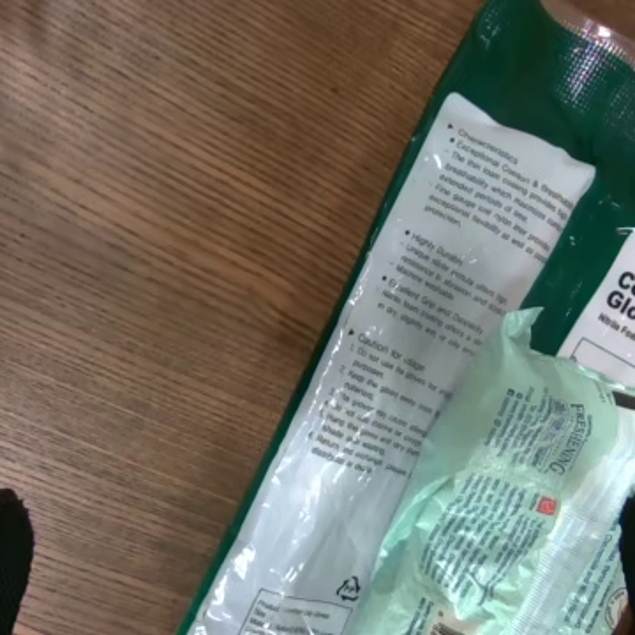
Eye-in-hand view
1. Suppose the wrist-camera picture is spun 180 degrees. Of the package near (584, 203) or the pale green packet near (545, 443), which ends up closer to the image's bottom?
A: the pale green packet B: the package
B
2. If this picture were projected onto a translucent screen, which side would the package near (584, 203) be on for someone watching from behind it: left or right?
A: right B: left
B
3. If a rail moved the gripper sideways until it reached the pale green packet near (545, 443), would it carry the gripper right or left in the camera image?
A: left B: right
B
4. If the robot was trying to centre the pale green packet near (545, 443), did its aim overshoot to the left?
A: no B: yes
B
